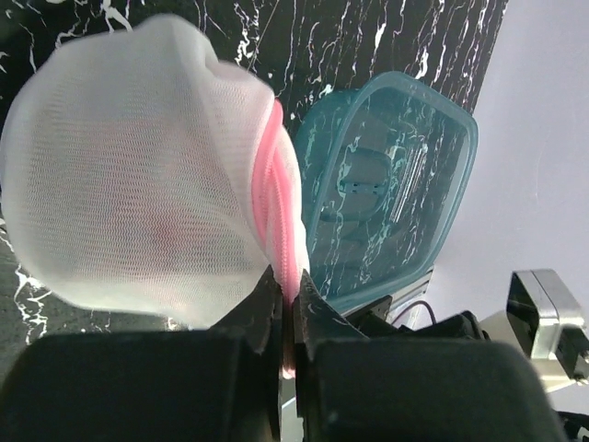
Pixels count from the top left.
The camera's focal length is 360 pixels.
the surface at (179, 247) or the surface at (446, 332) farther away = The surface at (446, 332).
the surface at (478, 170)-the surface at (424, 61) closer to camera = The surface at (424, 61).
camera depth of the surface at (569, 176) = 64.5 cm.
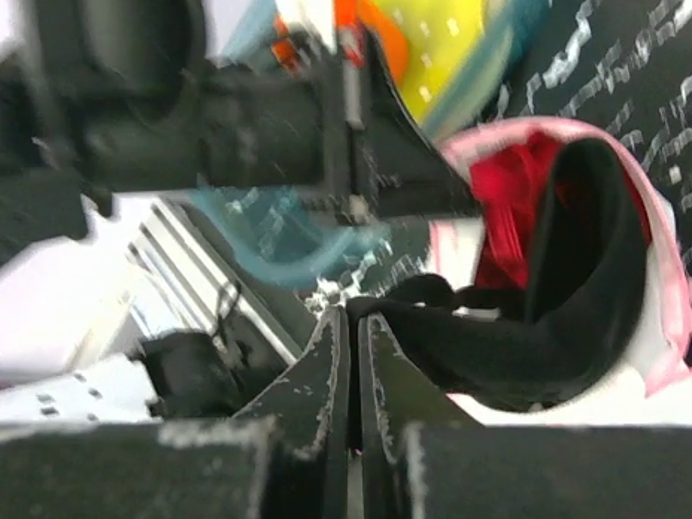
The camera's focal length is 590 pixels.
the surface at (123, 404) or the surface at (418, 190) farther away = The surface at (123, 404).
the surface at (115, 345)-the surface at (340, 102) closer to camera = The surface at (340, 102).
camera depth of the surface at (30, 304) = 69.5 cm.
